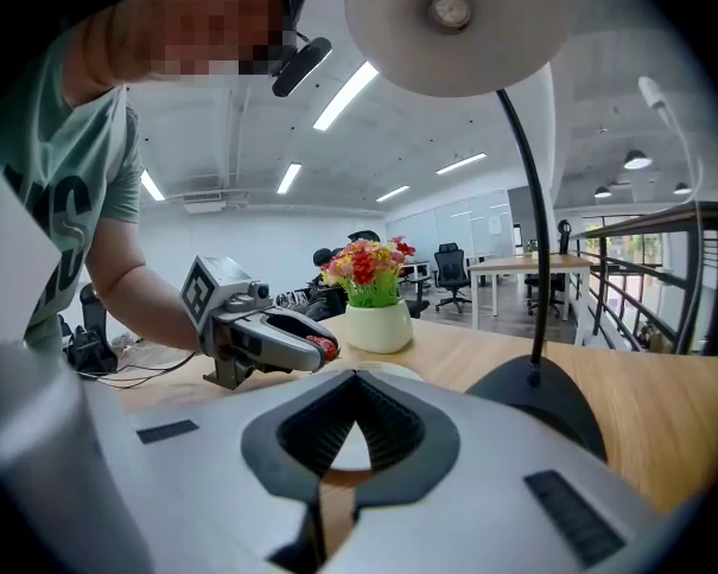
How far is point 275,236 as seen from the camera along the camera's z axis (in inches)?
178.96

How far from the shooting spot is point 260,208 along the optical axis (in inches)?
155.69

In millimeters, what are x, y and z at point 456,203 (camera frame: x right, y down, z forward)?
(2713, -2325, 4382)

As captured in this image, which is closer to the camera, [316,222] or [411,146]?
[411,146]

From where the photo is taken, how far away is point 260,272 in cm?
434.7

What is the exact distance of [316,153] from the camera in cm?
349.9

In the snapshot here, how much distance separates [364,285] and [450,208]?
5472 millimetres

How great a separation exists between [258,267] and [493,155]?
6.701m

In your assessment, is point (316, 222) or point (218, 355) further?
point (316, 222)

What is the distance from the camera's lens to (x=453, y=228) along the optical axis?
4.577 m

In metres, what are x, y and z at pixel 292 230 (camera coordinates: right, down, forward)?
(-1.887, -1.601, 4.800)

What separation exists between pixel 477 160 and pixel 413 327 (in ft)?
18.152

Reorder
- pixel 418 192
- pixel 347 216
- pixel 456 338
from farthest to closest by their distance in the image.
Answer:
1. pixel 347 216
2. pixel 418 192
3. pixel 456 338

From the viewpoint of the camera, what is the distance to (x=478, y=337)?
0.888ft

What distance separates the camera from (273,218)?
4493 mm

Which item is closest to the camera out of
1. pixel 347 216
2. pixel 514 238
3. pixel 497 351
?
pixel 497 351

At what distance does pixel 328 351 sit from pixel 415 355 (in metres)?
0.148

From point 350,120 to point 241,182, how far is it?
2.884 meters

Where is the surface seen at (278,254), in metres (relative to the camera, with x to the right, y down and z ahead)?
(-2.194, -0.885, 4.599)

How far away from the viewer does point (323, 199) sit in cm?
495.0

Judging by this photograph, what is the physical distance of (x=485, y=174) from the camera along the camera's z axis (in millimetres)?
3597

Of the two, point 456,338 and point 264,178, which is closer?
point 456,338

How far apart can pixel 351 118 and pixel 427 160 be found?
2872mm
